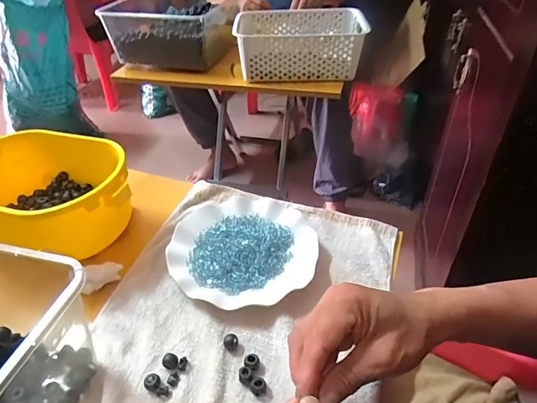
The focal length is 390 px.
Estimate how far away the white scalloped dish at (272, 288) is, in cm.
50.2
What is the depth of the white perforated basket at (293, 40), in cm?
97.8
